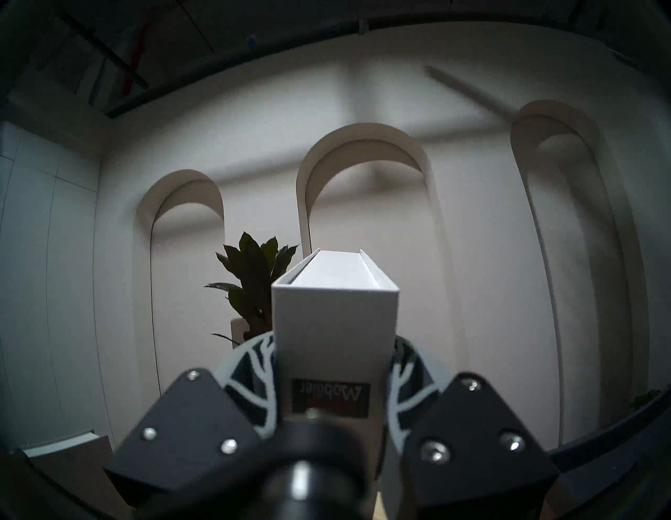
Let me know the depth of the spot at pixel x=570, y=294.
1.33 m.
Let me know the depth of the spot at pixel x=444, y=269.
1.46 m.
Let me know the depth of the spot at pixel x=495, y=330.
1.23 m.
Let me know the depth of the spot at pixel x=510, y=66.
1.39 m.
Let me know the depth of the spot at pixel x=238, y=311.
1.22 m.
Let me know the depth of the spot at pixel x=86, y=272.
1.64 m.
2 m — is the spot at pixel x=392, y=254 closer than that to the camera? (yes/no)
Yes.
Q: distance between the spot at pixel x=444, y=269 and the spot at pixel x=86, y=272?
2.53 m.
